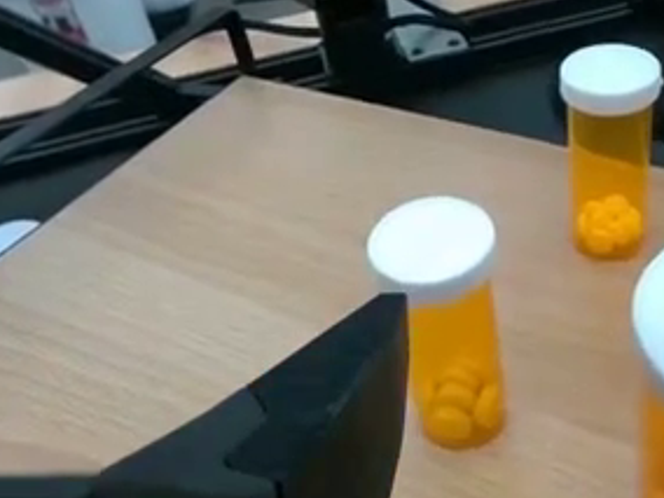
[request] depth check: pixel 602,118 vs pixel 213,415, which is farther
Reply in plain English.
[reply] Pixel 602,118 is more distant.
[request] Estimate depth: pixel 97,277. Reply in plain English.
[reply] Estimated at 10.6 in.
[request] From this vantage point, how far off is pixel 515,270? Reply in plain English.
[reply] I'd estimate 8.9 in.
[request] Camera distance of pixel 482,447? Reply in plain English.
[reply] Roughly 7.3 in from the viewpoint.
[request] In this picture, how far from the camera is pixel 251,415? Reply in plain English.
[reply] It's about 2.9 in away.
